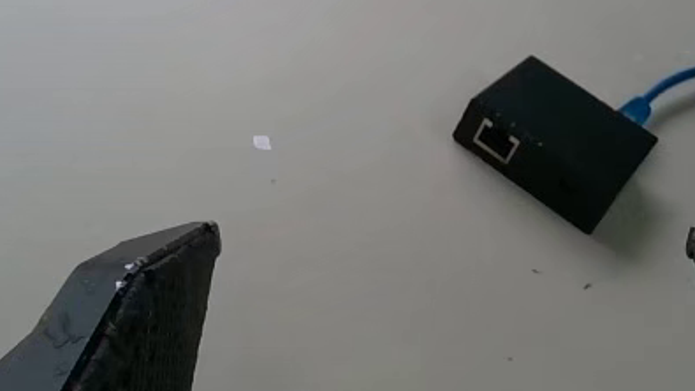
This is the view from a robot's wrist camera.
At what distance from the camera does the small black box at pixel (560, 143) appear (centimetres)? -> 23.5
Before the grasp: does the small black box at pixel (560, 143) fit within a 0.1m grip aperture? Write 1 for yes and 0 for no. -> 1
